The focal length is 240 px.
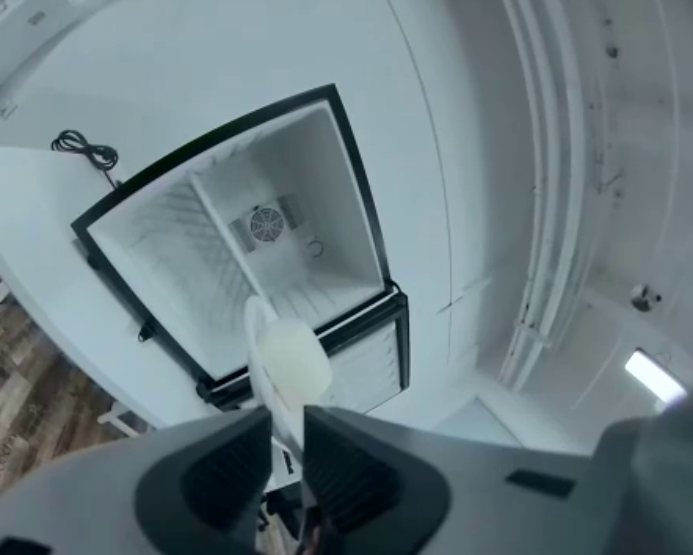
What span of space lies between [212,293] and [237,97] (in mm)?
589

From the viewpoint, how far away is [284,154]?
0.506m

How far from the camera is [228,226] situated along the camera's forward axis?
504 millimetres

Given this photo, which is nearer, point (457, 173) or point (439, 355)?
point (457, 173)

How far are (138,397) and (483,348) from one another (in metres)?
3.201

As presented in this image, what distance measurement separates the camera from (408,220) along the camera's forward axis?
129.8 centimetres

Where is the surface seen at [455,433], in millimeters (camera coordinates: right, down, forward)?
(1338, 1754, 2411)

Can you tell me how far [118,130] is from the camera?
397mm

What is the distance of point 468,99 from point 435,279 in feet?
3.707

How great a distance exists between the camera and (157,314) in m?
0.311

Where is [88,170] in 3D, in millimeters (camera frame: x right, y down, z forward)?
(-617, -291, 346)

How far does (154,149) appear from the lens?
1.597ft

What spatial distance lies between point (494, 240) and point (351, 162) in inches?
73.17

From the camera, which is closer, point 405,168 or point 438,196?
point 405,168

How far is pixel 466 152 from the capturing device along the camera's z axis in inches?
51.99

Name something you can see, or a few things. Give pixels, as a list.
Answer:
- plate [257, 330]

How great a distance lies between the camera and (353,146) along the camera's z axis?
0.372m

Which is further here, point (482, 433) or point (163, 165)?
point (482, 433)
